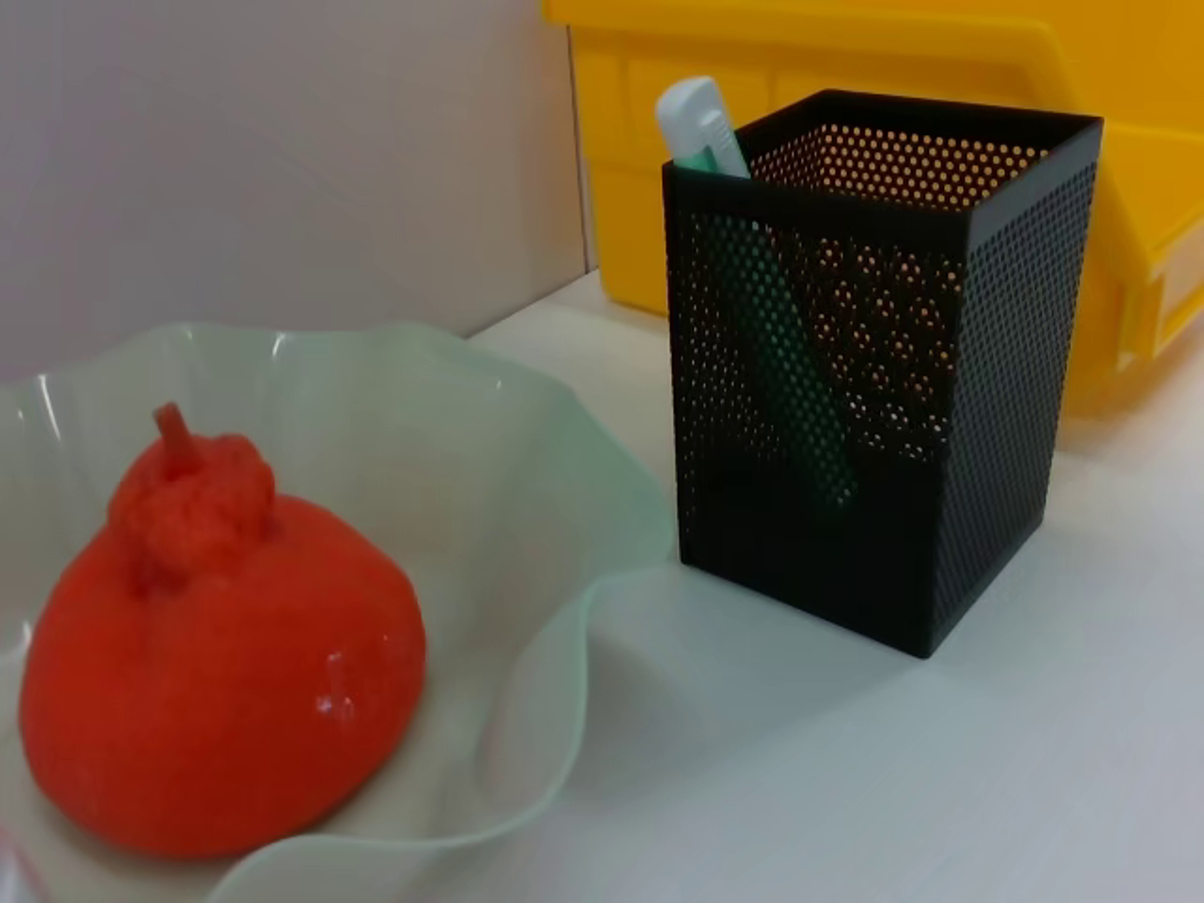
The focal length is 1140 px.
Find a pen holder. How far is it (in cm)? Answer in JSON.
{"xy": [871, 292], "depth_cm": 23.2}
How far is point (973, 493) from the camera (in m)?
0.260
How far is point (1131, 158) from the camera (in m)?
0.411
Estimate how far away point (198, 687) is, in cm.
21.2
